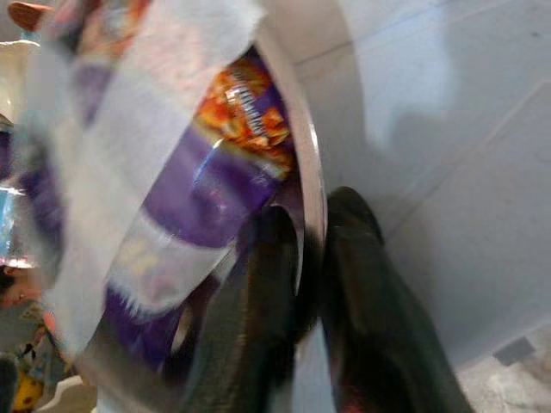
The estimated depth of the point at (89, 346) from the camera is one hundred thirty-nine millimetres.
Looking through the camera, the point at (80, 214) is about one hundred twenty-seven millimetres away.
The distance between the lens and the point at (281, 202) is ninety-nine millimetres.
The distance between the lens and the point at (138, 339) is one hundred twenty-seven millimetres.
